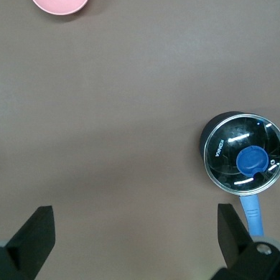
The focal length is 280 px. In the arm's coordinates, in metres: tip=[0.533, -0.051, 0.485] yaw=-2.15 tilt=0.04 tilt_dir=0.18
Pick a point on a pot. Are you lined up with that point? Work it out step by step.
Pot: pixel (245, 153)
Where the gripper would land: (153, 115)
Offset right in the picture ≈ 0.180 m
Offset up in the picture ≈ -0.061 m
Picture right, in the arm's axes = (cos(yaw), sin(yaw)) = (cos(-2.15), sin(-2.15)) = (-0.547, -0.837)
Picture up, in the arm's axes = (-sin(yaw), cos(yaw)) = (0.837, -0.547)
Move = offset right × picture right + offset up × picture up = 0.180 × (-0.547, -0.837) + (-0.061) × (0.837, -0.547) = (-0.150, -0.117) m
New position = tip + move = (0.533, -0.051) + (-0.150, -0.117) = (0.383, -0.168) m
Length of the move = √((-0.150)² + (-0.117)²) = 0.190 m
Lined up (within 0.02 m)? 0.190 ≥ 0.02, so no
